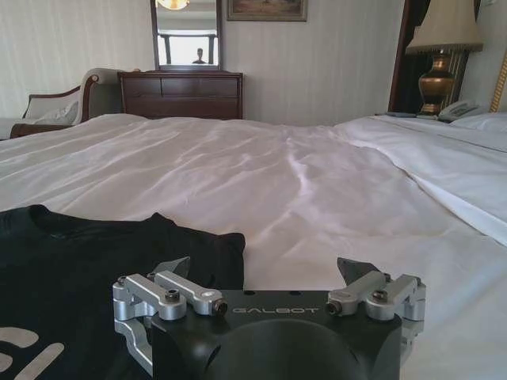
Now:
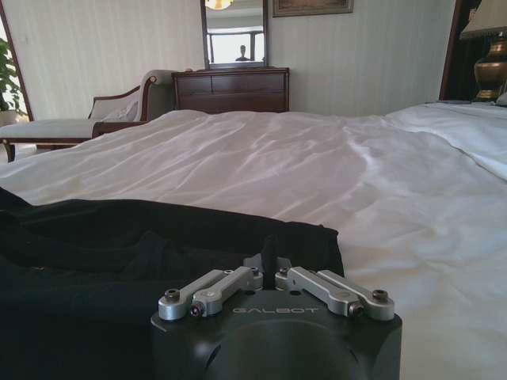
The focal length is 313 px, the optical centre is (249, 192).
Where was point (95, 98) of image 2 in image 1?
[31, 96]
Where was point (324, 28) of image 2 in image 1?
[278, 35]
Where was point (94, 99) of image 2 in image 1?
[30, 97]
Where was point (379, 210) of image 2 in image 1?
[300, 256]
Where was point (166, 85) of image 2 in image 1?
[111, 85]
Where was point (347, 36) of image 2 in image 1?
[301, 44]
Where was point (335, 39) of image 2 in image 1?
[289, 46]
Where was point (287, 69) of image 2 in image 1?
[241, 74]
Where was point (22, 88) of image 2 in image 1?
out of view
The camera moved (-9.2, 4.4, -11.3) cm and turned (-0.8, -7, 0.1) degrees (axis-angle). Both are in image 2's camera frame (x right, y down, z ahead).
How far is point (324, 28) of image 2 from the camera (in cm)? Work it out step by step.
In image 1: (278, 35)
Lens distortion: small
Without the rotation = (278, 35) rotated by (0.8, 7, -0.1) degrees = (317, 26)
Disparity in x = 317 − 324 = -7 px, too small to triangulate
Depth by eye ≈ 317.7 cm
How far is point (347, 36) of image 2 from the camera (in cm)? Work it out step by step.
In image 1: (301, 44)
Lens distortion: small
Without the rotation = (301, 44) rotated by (0.8, 7, -0.1) degrees = (342, 34)
Disparity in x = 342 − 347 = -5 px, too small to triangulate
Depth by eye ≈ 317.0 cm
